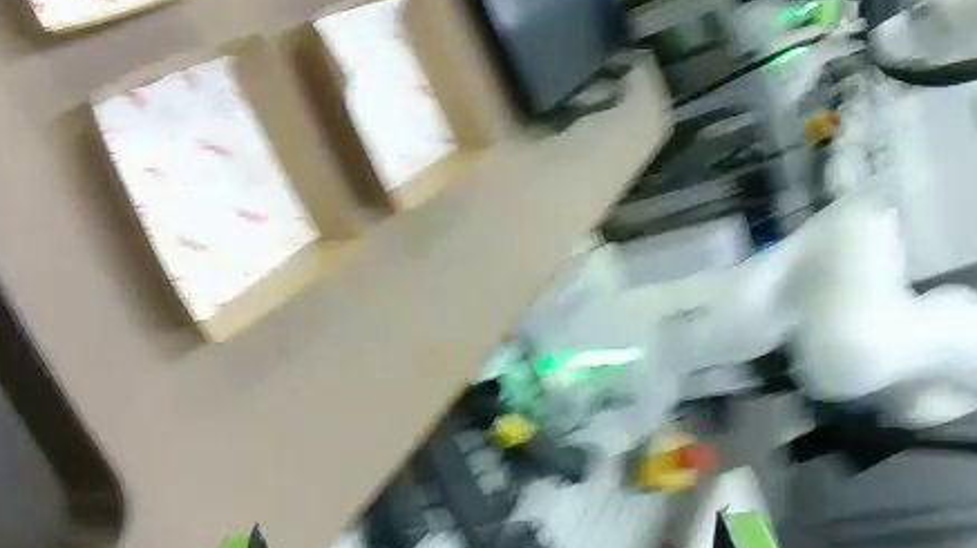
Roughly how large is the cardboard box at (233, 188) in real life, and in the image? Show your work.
Actual span ≈ 15.3 cm
Endpoints: (170, 61), (288, 297)
Span in the image = √((288 − 170)² + (297 − 61)²) = 264 px
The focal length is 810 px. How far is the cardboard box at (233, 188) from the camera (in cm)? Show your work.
Distance from the camera = focal length × actual span ÷ span in the image = 810 × 15.3 ÷ 264 = 46.9 cm
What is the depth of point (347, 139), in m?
0.526
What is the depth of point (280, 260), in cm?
47.8
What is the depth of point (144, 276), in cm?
40.3
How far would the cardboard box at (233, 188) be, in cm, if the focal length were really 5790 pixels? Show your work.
Distance from the camera = focal length × actual span ÷ span in the image = 5790 × 15.3 ÷ 264 = 335.6 cm
